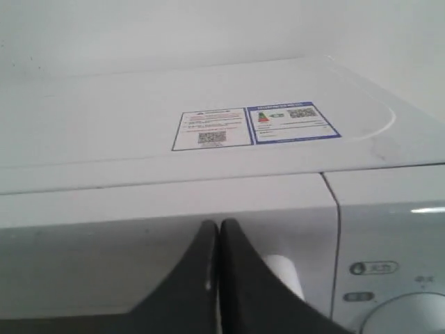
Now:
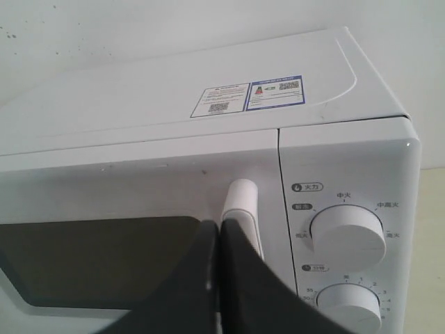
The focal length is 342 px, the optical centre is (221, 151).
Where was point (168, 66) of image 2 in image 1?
[124, 84]
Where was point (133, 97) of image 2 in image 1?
[78, 119]
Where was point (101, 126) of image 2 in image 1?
[27, 159]
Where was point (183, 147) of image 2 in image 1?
[173, 199]
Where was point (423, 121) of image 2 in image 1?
hidden
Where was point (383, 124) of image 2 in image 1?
out of view
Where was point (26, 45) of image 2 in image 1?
out of view
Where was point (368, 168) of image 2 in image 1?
out of view
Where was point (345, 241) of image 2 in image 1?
out of view
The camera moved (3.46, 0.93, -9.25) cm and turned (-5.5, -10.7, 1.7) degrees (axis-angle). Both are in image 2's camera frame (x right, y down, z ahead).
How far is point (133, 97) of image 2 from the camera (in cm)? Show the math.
Match in image 1: (78, 119)
Lens distortion: small
Without the rotation = (78, 119) rotated by (5.5, 10.7, -1.7) degrees = (146, 91)
Shift in x = 146 - 133 = 13 px
Pixels from centre = 146 - 221 = -75 px
Depth = (focal length * move right - pixels from centre * move ahead) / shift = (342 * 3.46 - (-75) * (-9.25)) / 13 = (1183.32 - 693.75) / 13 = 489.57 / 13 = 37.7 cm
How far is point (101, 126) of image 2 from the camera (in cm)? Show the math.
Match in image 1: (27, 159)
Lens distortion: small
Without the rotation = (27, 159) rotated by (5.5, 10.7, -1.7) degrees = (104, 131)
Shift in y = 131 - 126 = 5 px, too small to triangulate
Depth: about 31.4 cm
